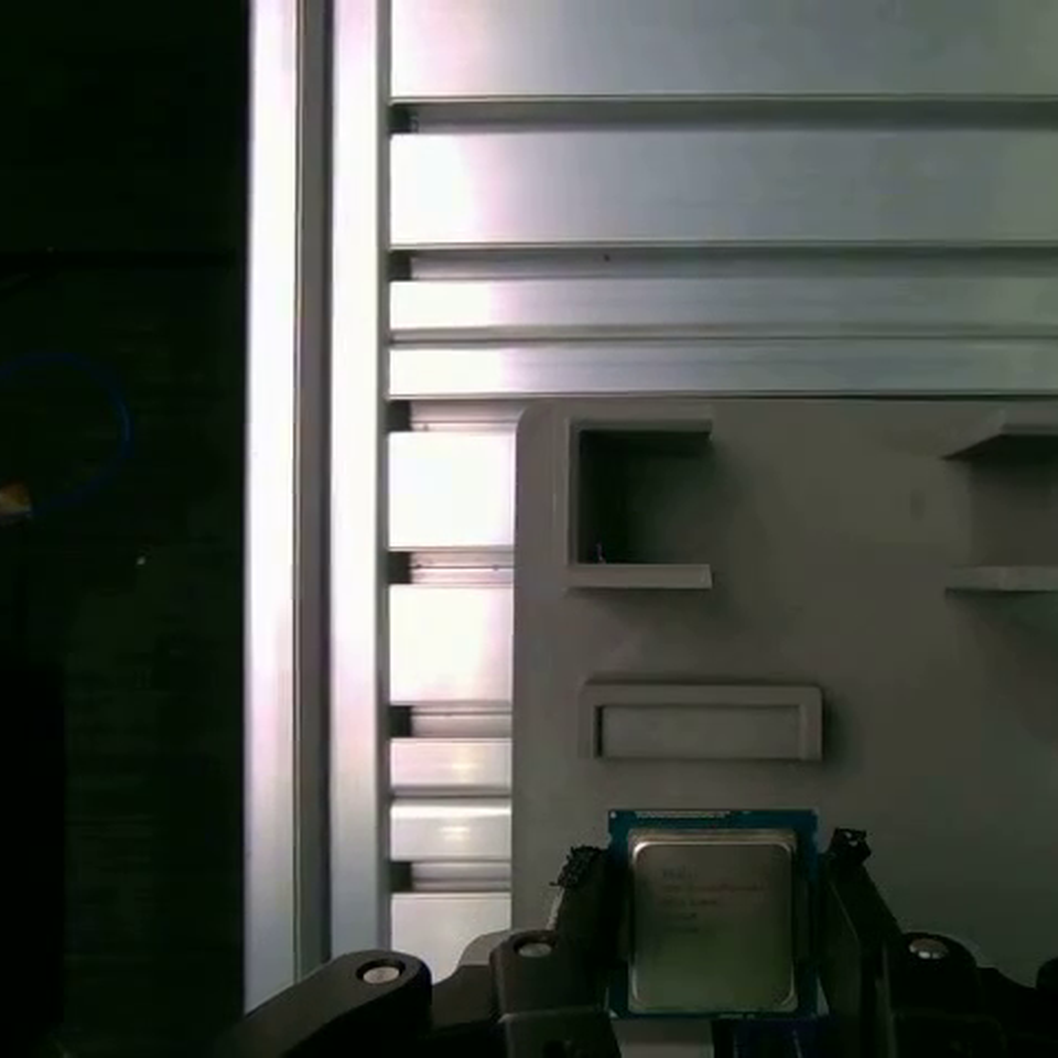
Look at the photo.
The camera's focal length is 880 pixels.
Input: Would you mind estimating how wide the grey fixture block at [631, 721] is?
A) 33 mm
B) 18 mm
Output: B)
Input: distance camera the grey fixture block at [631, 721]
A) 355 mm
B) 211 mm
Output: B)
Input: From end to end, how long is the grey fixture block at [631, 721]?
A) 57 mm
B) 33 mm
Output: A)
